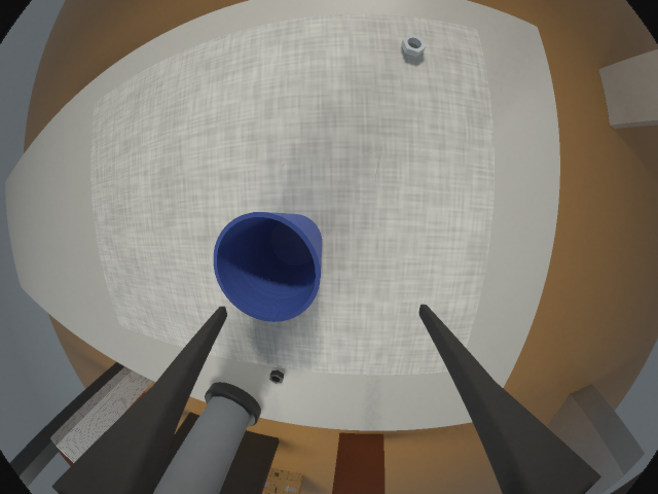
Q: gap between jaw tips and the nut near <275, 378>? No need to be exact.
A: ~209 mm
Q: gap between jaw tips and the cup? No need to be exact.
A: ~103 mm
Q: gap between jaw tips and the nut near <414, 41>? No need to be exact.
A: ~243 mm
Q: gap between jaw tips and point <92, 195>? No need to be exact.
A: ~415 mm
Q: gap between jaw tips and point <467, 231>? No need to be exact.
A: ~163 mm
Q: gap between jaw tips and point <392, 245>? No need to be exact.
A: ~116 mm
